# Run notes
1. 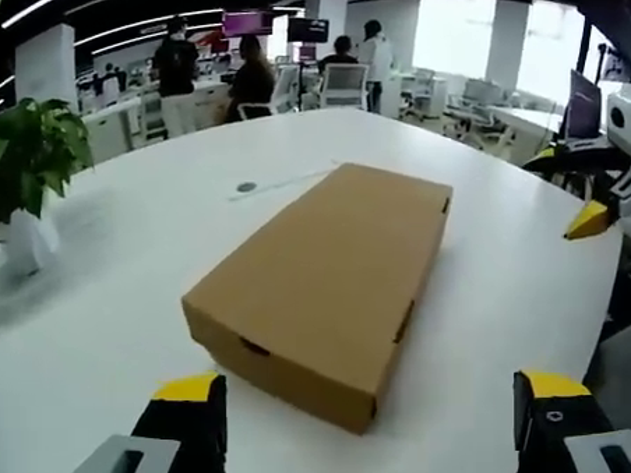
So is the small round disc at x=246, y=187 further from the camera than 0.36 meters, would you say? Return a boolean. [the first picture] True
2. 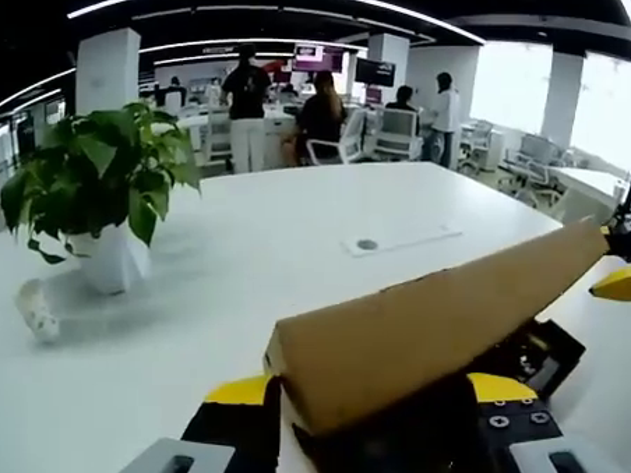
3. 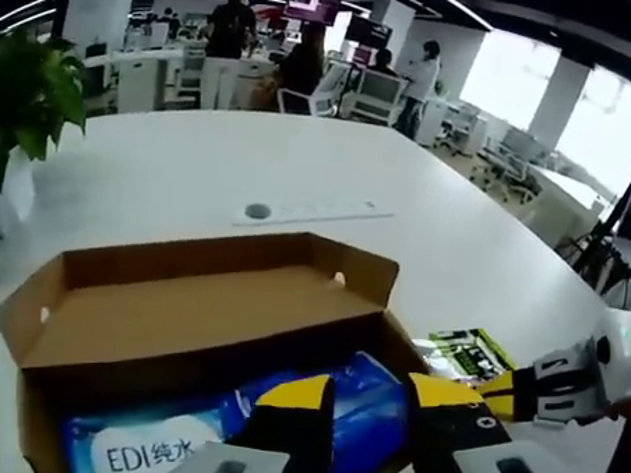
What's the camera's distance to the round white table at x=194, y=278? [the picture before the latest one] About 0.470 meters
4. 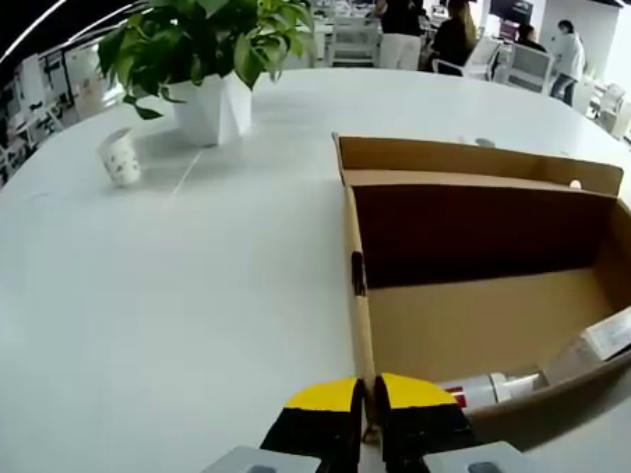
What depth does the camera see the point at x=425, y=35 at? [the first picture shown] About 4.390 meters
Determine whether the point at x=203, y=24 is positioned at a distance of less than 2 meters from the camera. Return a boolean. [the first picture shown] False
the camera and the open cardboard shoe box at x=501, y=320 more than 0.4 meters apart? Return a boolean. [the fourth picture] False
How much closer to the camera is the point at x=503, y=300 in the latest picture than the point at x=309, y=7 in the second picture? 4.122 meters
